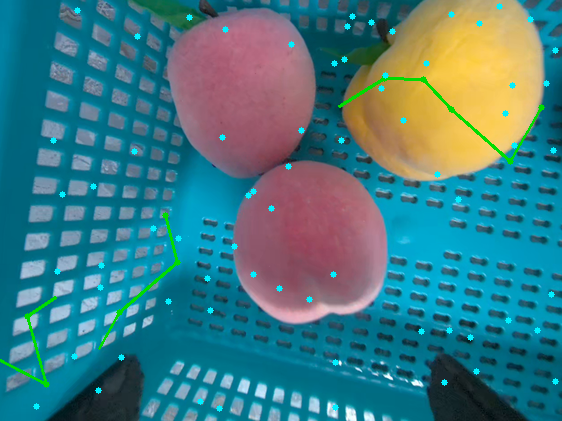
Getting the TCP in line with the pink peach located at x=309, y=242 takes 0.3 in right and 0.9 in up.
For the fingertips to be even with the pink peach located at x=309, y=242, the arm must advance 1.4 in.
